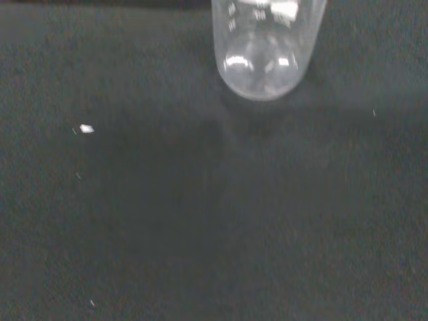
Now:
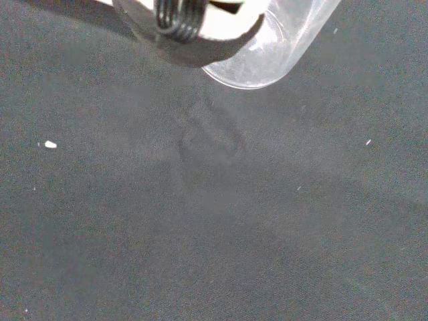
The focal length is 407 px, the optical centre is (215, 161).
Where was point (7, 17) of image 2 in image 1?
[22, 17]
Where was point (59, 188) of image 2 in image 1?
[104, 170]
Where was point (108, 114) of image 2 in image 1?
[139, 86]
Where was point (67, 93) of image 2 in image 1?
[94, 75]
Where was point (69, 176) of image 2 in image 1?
[112, 157]
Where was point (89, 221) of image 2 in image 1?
[142, 198]
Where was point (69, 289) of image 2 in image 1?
[135, 273]
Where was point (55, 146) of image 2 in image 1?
[93, 129]
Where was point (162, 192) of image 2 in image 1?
[213, 154]
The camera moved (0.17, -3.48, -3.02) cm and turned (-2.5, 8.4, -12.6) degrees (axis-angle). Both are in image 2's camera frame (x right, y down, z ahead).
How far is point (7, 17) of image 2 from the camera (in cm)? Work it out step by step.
In image 1: (22, 17)
Lens distortion: small
Corrected for the turn = (22, 17) rotated by (2.5, -8.4, 12.6) degrees = (-18, -66)
Parallax in y = -66 − 17 = -83 px
Pixels from centre = -66 − 161 = -227 px
Depth = (focal length × move down − pixels from centre × move ahead) ÷ parallax = (407 × (-3.48) − (-227) × (-3.02)) ÷ (-83) = (-1416.36 − 685.54) ÷ (-83) = -2101.9 ÷ (-83) = 25.3 cm
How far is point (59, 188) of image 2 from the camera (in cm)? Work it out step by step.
In image 1: (104, 170)
Lens distortion: small
Corrected for the turn = (104, 170) rotated by (2.5, -8.4, 12.6) degrees = (40, 120)
Parallax in y = 120 − 188 = -68 px
Pixels from centre = 120 − 161 = -41 px
Depth = (focal length × move down − pixels from centre × move ahead) ÷ parallax = (407 × (-3.48) − (-41) × (-3.02)) ÷ (-68) = (-1416.36 − 123.82) ÷ (-68) = -1540.18 ÷ (-68) = 22.6 cm
